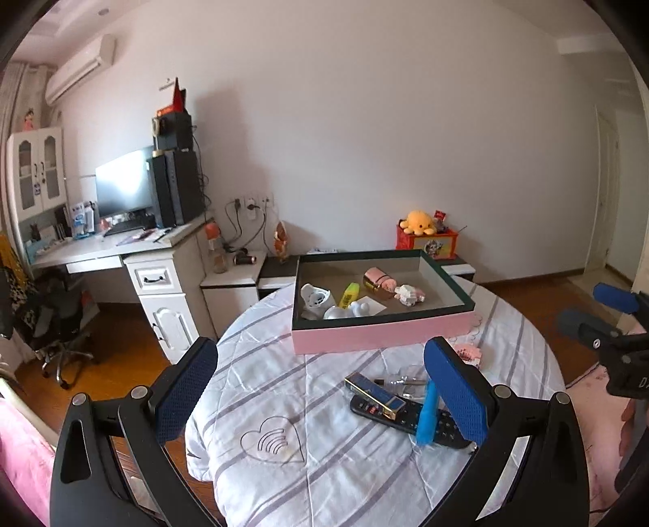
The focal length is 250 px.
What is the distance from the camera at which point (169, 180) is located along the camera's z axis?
0.975 meters

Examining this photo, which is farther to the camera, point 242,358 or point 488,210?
point 488,210

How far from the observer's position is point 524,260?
1.615 m

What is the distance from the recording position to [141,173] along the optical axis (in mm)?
1103

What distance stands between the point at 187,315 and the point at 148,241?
38.5cm

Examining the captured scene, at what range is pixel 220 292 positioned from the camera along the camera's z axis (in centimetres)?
116.8

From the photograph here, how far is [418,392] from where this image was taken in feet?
0.857

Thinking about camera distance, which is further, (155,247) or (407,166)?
(407,166)

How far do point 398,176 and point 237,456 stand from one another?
4.836 ft

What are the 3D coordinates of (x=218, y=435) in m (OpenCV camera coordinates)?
(-0.111, 0.188, 0.216)

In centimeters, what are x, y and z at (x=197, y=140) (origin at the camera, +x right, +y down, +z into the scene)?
(-70.5, -73.2, 120.4)

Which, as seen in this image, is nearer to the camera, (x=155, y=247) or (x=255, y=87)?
(x=155, y=247)

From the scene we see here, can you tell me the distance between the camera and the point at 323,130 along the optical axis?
1.236m

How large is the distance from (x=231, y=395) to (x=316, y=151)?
4.237 feet

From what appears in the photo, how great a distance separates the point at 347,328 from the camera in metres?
0.328

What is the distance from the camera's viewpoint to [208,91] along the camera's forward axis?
42.92 inches

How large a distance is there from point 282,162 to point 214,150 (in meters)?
0.413

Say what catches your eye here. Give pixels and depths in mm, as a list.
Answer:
- yellow highlighter (350, 294): 449 mm
- white striped cloth (325, 466): 185 mm
- black remote (410, 418): 221 mm
- pink box (381, 335): 334 mm
- white desk (122, 247): 883 mm
- gold-and-blue case (375, 395): 242 mm
